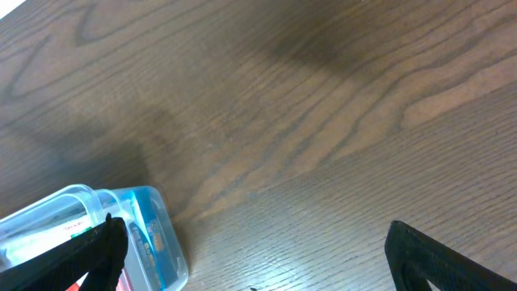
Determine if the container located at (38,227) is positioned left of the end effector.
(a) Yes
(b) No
(a) Yes
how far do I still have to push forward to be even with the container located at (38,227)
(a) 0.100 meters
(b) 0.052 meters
(a) 0.100 meters
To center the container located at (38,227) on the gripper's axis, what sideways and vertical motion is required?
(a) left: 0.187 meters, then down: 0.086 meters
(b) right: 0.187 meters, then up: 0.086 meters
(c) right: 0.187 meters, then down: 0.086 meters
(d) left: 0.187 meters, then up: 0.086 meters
(a) left: 0.187 meters, then down: 0.086 meters
